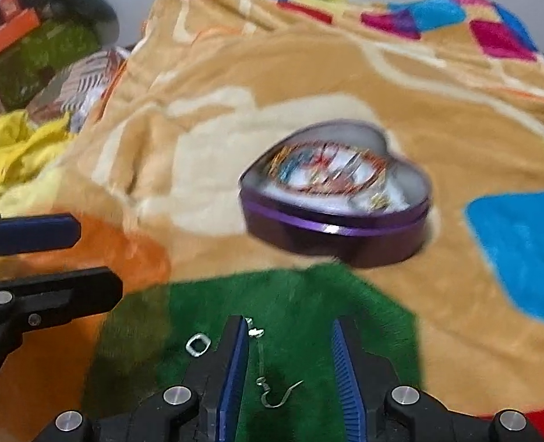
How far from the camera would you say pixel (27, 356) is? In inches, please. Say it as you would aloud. five inches
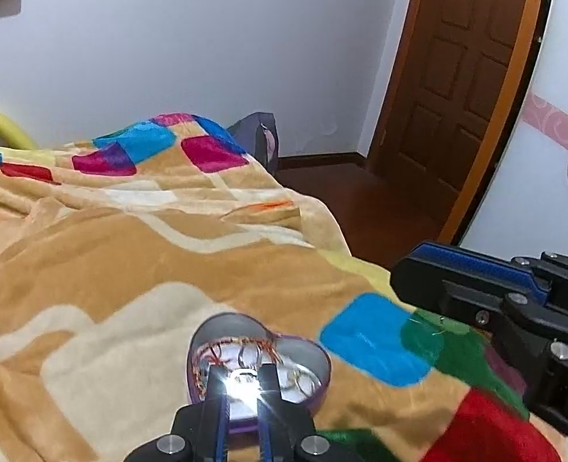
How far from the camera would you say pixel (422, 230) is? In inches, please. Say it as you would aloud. seventy-two inches
